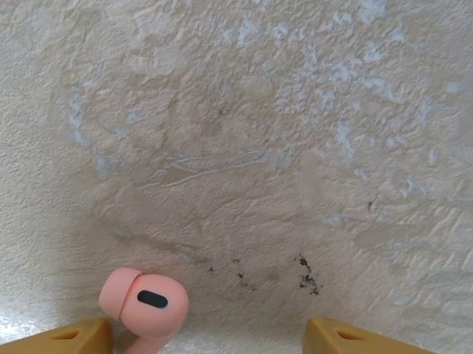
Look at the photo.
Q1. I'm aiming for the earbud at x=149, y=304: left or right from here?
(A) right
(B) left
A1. B

